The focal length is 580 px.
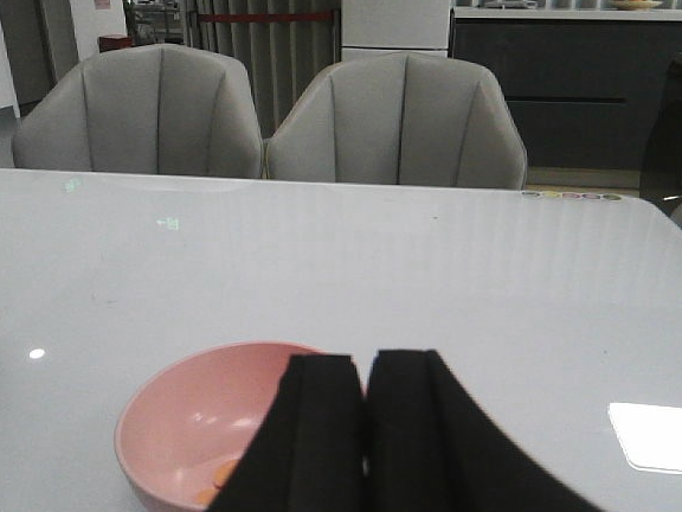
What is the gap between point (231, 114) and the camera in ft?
3.686

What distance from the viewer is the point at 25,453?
0.378 m

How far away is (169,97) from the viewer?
1197 mm

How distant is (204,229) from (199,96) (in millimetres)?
536

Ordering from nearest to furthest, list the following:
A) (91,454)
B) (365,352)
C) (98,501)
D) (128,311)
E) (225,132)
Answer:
1. (98,501)
2. (91,454)
3. (365,352)
4. (128,311)
5. (225,132)

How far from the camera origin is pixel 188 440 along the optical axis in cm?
35.8

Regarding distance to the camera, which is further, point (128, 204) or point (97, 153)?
point (97, 153)

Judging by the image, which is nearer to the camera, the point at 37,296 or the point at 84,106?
the point at 37,296

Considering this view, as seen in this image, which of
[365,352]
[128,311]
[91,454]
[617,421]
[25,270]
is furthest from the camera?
[25,270]

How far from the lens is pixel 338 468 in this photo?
7.9cm

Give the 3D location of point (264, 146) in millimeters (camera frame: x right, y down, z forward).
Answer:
(-145, -208, 1104)

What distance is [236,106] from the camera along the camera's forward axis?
1.125 metres

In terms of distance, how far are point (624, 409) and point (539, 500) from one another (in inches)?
15.57

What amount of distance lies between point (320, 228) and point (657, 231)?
1.369 ft

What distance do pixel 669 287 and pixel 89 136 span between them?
3.495 feet

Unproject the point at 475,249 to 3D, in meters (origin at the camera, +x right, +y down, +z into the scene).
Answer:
(0.155, -0.008, 0.668)

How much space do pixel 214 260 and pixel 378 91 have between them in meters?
0.639

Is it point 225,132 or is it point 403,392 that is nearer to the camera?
point 403,392

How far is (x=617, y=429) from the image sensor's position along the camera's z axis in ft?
1.300

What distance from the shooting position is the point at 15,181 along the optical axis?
902 mm

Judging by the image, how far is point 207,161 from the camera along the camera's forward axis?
3.844 feet

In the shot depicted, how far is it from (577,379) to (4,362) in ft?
1.456

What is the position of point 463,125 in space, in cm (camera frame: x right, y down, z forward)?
(23.1, -24.7, 109.1)
